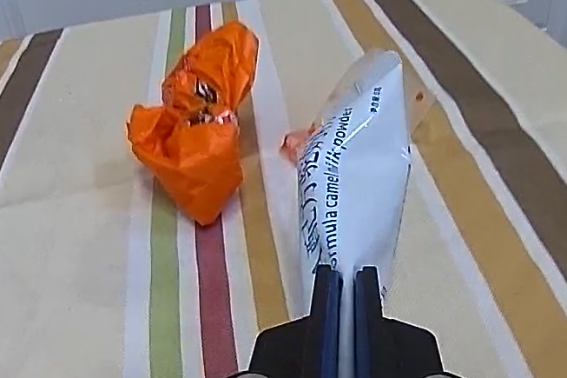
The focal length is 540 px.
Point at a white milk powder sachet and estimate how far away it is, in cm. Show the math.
Location: (353, 165)
Endpoints: (299, 217), (398, 232)
Apparent span = √((398 − 299)² + (232 − 217)²) = 100 px
Physical span ≈ 2.6 cm
Depth = focal length × physical span ÷ apparent span = 540 × 2.6 ÷ 100 = 14.0 cm
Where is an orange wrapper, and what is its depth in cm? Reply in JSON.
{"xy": [184, 137], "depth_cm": 21.6}
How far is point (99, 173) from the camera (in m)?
0.252
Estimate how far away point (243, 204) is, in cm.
23.4
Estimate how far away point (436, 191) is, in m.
0.239
